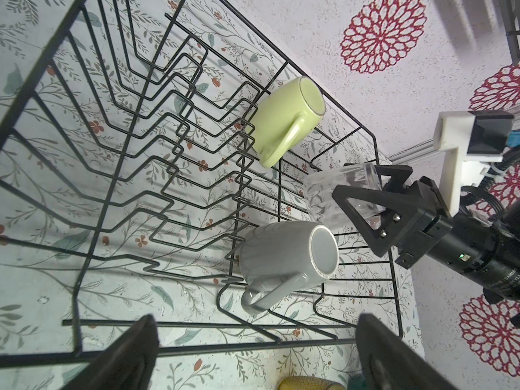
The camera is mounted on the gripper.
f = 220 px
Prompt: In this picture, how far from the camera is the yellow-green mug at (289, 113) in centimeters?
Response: approximately 29.4 cm

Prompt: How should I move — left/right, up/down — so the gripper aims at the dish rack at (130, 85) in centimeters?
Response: left 16.2 cm, then up 8.0 cm

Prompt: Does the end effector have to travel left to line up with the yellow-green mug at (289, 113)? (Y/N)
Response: N

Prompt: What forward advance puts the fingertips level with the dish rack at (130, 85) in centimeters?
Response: approximately 24.1 cm

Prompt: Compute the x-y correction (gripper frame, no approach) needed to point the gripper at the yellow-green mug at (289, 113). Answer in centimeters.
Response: right 3.4 cm, then up 4.9 cm

